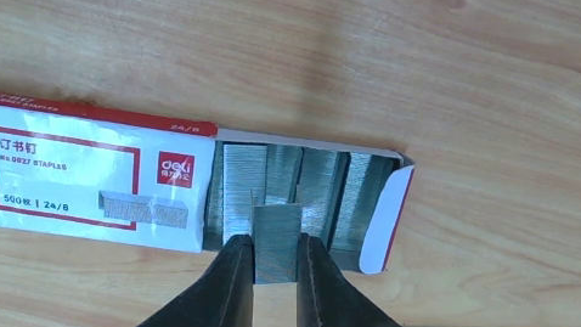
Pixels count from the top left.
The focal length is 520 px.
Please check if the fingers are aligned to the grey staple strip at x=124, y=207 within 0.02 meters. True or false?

False

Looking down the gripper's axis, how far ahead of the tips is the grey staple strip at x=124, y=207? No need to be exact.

About 1 centimeter

